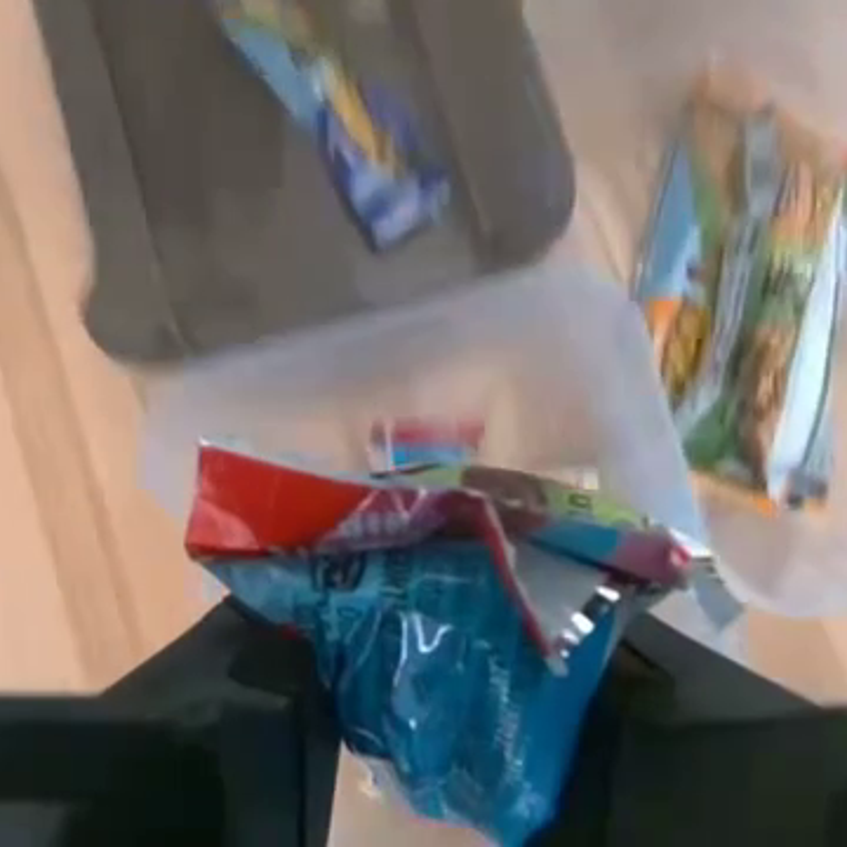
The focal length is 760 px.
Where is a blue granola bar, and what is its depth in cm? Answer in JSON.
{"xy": [441, 648], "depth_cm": 6.5}
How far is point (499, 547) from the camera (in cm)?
6.6
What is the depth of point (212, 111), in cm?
28.4
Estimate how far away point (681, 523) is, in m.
0.266
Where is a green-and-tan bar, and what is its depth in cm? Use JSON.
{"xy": [751, 288], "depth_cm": 24.1}
